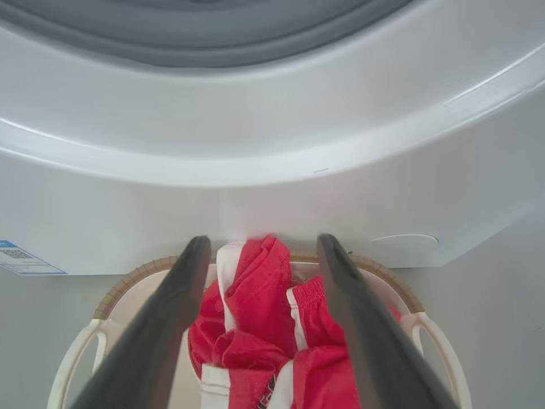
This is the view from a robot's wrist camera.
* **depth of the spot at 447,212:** 0.265 meters
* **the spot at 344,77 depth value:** 0.158 meters
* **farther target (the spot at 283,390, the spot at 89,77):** the spot at 283,390
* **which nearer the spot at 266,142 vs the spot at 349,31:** the spot at 349,31
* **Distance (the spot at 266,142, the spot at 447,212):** 0.189 meters
